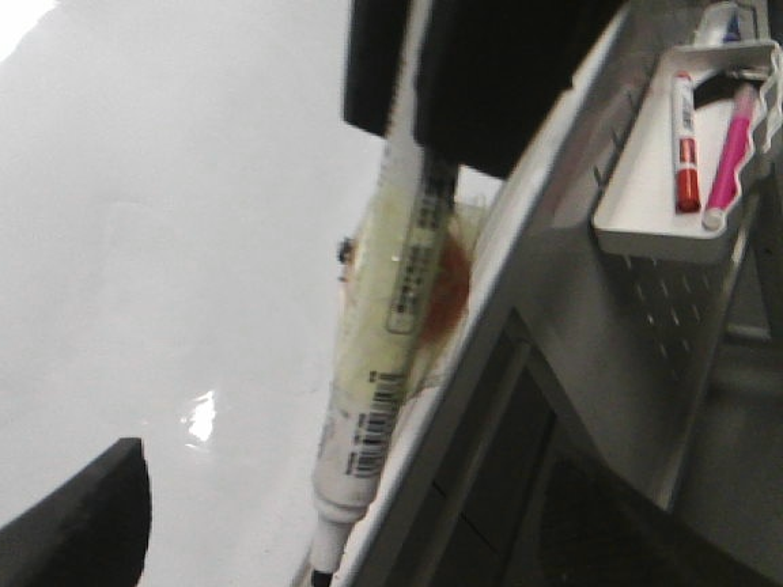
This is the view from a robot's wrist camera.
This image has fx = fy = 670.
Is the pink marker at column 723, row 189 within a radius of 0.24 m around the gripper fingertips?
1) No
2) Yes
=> 1) No
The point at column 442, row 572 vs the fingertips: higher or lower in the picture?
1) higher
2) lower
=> 2) lower
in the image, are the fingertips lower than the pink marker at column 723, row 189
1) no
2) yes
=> 2) yes
